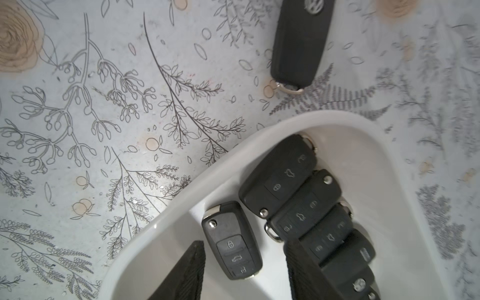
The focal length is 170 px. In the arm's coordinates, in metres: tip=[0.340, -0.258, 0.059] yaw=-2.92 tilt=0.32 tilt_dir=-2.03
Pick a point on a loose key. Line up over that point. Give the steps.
Loose key: at (301, 41)
Where the gripper would land: (234, 212)
Error right in the image ~ 0.047 m
Error up in the image ~ 0.111 m
Image right, in the arm's axes = (cos(yaw), sin(yaw)) = (cos(-2.92), sin(-2.92)) = (-0.976, -0.220)
Image up, in the arm's axes = (-sin(yaw), cos(yaw)) = (0.220, -0.976)
Move = error right * image right + error up * image up = 0.047 * (-0.976, -0.220) + 0.111 * (0.220, -0.976) = (-0.021, -0.119) m
New position = tip + move = (0.340, -0.258) + (-0.021, -0.119) = (0.319, -0.377) m
Length of the move = sqrt((-0.021)**2 + (-0.119)**2) = 0.121 m
Lined up before moving (within 0.02 m)? 0.121 >= 0.02, so no
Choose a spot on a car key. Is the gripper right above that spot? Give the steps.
Car key: at (232, 240)
Where the gripper would land: (234, 212)
Error right in the image ~ -0.002 m
Error up in the image ~ -0.021 m
Image right, in the arm's axes = (cos(yaw), sin(yaw)) = (cos(-2.92), sin(-2.92)) = (-0.976, -0.220)
Image up, in the arm's axes = (-sin(yaw), cos(yaw)) = (0.220, -0.976)
Move = error right * image right + error up * image up = -0.002 * (-0.976, -0.220) + (-0.021) * (0.220, -0.976) = (-0.003, 0.021) m
New position = tip + move = (0.340, -0.258) + (-0.003, 0.021) = (0.337, -0.237) m
Length of the move = sqrt((-0.003)**2 + 0.021**2) = 0.021 m
Lined up (within 0.02 m)? 0.021 >= 0.02, so no
